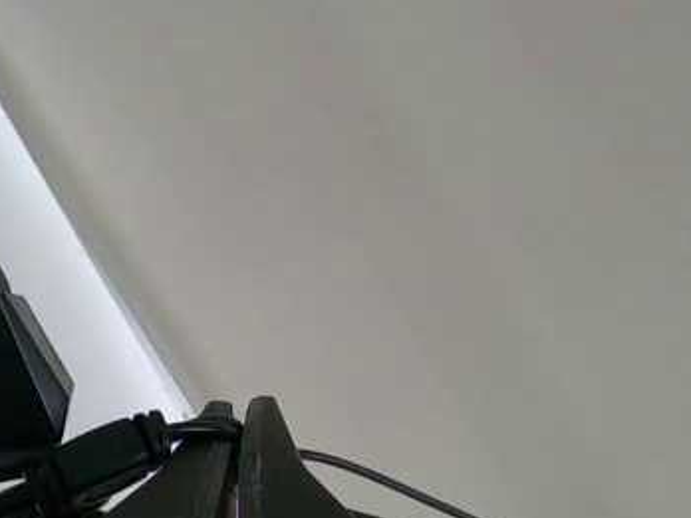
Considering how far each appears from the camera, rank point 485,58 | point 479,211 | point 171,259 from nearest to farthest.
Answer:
point 485,58, point 479,211, point 171,259

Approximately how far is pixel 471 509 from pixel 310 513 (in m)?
0.500

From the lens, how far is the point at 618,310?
45.0 cm

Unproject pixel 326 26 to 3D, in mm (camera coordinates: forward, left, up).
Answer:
(476, 12, 137)

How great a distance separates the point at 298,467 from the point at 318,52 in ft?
1.341

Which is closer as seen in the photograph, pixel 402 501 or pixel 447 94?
pixel 447 94

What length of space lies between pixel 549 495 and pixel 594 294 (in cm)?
15.0

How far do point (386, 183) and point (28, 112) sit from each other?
32.2 centimetres

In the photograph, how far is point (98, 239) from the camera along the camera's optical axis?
63.9 cm

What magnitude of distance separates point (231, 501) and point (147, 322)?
574 mm

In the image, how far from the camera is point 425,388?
53.7 cm

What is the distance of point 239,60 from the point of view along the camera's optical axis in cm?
51.5

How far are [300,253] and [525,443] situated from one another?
0.196m

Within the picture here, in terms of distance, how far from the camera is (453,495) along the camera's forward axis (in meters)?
0.560

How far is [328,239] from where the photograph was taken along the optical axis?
53.2cm

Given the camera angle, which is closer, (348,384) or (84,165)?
(348,384)

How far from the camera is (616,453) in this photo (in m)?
0.483

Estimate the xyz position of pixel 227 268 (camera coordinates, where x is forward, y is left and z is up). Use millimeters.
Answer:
(591, 90, -8)

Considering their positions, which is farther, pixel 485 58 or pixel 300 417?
pixel 300 417

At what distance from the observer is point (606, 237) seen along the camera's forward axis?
1.440ft

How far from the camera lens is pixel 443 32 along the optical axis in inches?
17.42

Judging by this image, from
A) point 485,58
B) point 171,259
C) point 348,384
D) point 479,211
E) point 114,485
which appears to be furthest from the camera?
point 171,259

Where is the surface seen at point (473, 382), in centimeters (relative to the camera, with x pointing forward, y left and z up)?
(51.5, -8.2, -8.0)
